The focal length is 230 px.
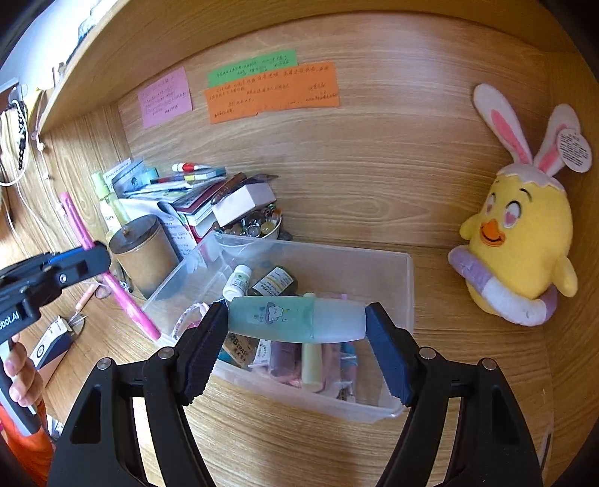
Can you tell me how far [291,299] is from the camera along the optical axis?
115mm

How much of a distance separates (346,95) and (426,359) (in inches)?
11.58

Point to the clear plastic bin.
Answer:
(406, 296)

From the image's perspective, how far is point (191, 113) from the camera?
0.32 m

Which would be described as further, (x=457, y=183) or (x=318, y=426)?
(x=457, y=183)

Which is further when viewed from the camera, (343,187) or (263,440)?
(343,187)

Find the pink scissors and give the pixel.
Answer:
(116,285)

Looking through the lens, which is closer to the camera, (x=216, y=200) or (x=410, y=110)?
(x=410, y=110)

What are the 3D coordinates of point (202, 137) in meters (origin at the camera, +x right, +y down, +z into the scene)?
(-0.160, -0.192, 0.345)

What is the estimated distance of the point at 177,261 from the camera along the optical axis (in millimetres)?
337

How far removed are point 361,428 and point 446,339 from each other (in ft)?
0.45

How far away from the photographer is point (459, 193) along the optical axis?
0.26m

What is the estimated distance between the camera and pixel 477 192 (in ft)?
0.81

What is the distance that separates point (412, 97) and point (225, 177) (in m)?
0.30

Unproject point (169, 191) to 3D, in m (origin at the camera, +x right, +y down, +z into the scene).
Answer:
(-0.187, -0.085, 0.299)

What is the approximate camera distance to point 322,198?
34.8 cm

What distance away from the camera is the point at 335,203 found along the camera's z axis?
346 mm

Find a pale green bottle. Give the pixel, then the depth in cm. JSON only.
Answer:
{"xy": [296, 318], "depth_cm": 10.8}

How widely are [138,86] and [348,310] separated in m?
0.53

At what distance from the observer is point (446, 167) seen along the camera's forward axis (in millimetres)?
250
